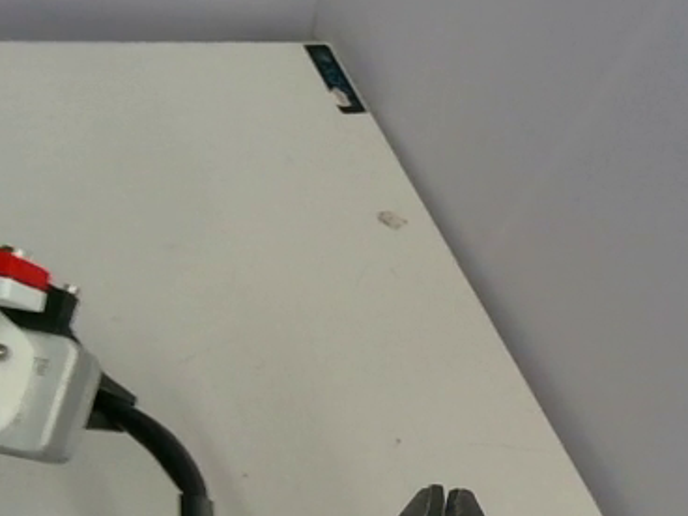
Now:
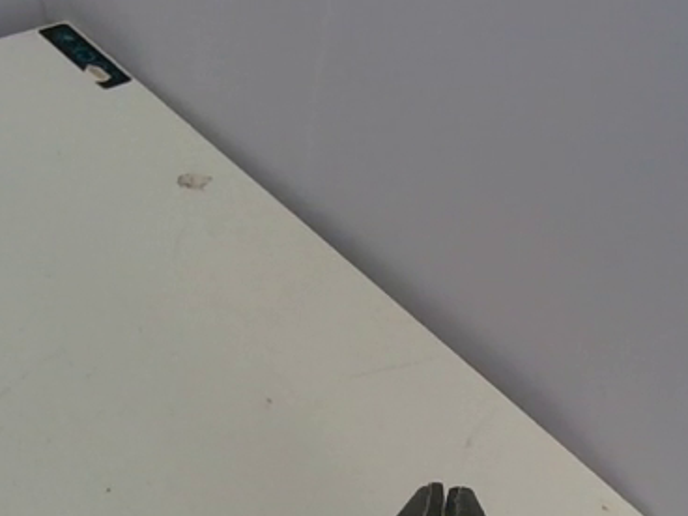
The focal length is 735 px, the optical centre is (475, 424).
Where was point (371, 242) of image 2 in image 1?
[526, 327]
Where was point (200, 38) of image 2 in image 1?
[444, 105]
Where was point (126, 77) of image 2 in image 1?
[362, 108]
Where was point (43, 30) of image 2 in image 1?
[308, 46]
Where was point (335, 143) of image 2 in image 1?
[530, 236]
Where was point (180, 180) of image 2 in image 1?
[381, 216]
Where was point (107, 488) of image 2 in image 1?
[245, 474]
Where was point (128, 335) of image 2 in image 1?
[299, 342]
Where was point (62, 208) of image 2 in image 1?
[278, 209]
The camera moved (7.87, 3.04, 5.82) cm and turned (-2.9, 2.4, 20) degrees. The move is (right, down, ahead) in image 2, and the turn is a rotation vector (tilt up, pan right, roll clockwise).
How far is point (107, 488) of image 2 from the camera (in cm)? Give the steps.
Match in image 1: (245, 474)
Lens distortion: small
With the camera's turn undone = (245, 474) rotated by (2.9, -2.4, -20) degrees = (238, 519)
Parallax in x = 238 - 107 = 131 px
Pixels from centre = 238 - 475 = -237 px
Depth = (focal length × move right - pixels from centre × move ahead) / parallax = (735 × 7.87 - (-237) × 5.82) / 131 = (5784.45 - (-1379.34)) / 131 = 7163.79 / 131 = 54.7 cm
